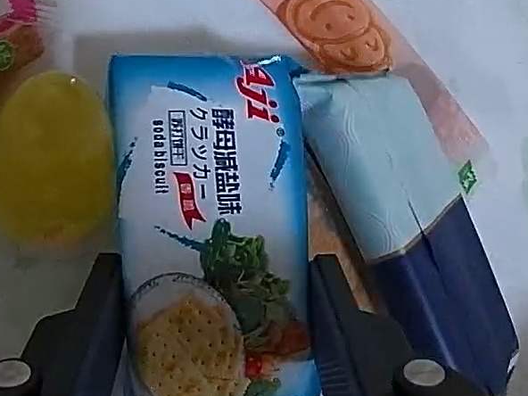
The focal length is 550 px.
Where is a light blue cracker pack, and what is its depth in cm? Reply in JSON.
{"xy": [209, 144], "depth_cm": 12.0}
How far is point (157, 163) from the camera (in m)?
0.12
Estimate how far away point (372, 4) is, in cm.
20.8
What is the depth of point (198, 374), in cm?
10.5
